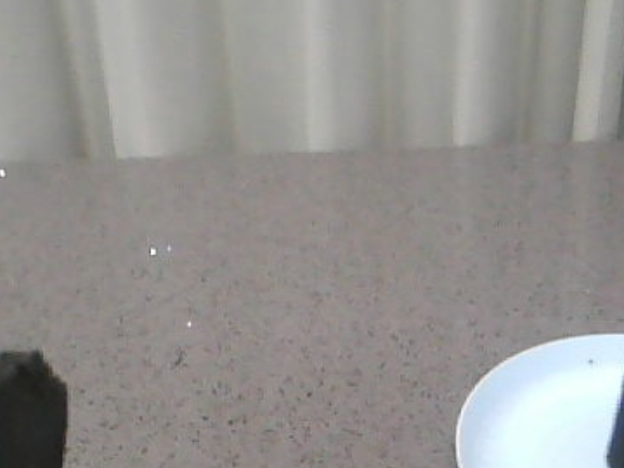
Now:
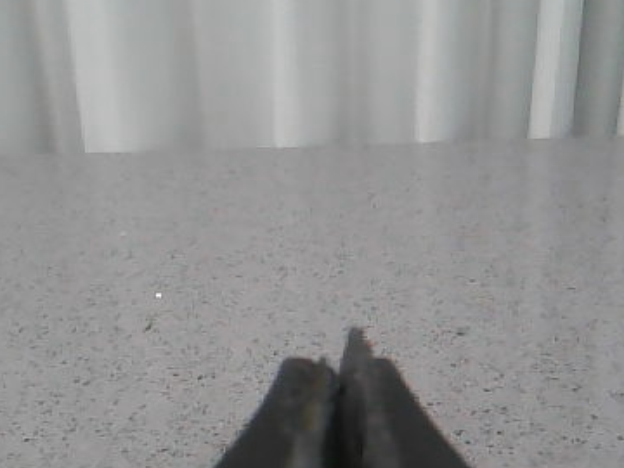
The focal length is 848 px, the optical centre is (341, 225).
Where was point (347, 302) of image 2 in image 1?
[384, 334]
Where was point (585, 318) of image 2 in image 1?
out of view
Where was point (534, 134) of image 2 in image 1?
[579, 136]
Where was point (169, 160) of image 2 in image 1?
[199, 166]
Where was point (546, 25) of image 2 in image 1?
[594, 23]
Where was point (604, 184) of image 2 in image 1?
out of view
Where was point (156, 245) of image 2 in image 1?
[187, 265]
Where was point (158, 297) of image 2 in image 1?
[188, 326]
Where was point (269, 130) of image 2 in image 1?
[303, 133]
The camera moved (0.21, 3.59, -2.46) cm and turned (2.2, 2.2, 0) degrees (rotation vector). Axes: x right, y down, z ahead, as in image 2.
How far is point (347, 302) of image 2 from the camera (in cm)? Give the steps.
Match in image 1: (384, 334)
Lens distortion: small
With the camera's turn undone = (384, 334) rotated by (-2.2, -2.2, 0) degrees = (352, 367)
Disparity in y = 367 - 302 = 65 px
Pixels from centre = 367 - 225 = 142 px
Depth = (focal length · move down - pixels from centre · move ahead) / disparity = (848 · 3.59 - 142 · (-2.46)) / 65 = (3044.32 - (-349.32)) / 65 = 3393.64 / 65 = 52.2 cm
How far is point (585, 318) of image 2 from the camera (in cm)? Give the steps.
Match in image 1: out of view, so can't triangulate
Estimated depth ≈ 49.4 cm
